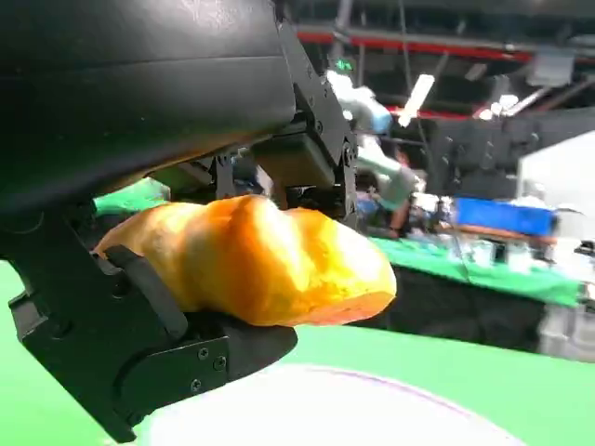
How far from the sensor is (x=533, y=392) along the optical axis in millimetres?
353

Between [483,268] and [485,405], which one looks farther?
[483,268]

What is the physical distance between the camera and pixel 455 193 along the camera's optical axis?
235.1 centimetres

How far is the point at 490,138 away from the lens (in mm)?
2213

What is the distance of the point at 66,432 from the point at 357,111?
1811mm

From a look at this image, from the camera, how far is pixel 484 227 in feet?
3.26

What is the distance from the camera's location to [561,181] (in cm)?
124.2

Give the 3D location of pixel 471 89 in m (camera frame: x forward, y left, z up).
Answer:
(5.912, -2.752, 2.202)

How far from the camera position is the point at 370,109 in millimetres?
1792

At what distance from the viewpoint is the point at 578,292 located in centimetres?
84.2

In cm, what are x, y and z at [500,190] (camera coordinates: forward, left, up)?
(216.4, -117.7, 20.5)

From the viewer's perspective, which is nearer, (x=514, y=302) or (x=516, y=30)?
(x=514, y=302)

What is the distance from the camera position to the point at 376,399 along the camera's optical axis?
0.26 metres

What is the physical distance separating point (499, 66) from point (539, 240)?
508.5 centimetres

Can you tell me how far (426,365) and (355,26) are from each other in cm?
516.2

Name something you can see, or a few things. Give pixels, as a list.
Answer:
- bread (250, 266)

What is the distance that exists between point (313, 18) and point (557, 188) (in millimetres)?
3793

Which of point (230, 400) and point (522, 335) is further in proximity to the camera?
point (522, 335)
